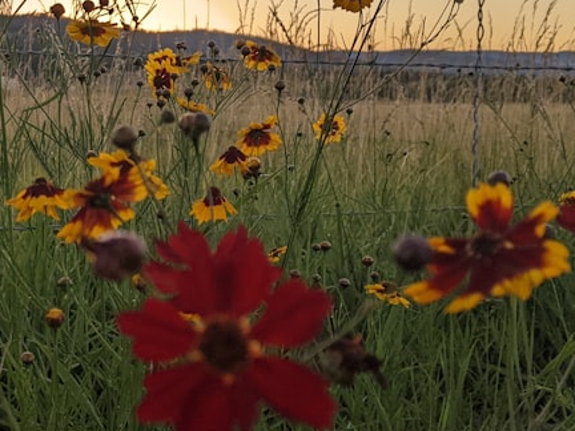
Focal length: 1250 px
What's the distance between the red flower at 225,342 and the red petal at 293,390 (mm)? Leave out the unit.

14

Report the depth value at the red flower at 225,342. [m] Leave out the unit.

0.186

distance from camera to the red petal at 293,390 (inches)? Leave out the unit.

6.9

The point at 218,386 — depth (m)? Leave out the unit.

0.181

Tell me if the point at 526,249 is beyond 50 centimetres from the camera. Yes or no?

No.

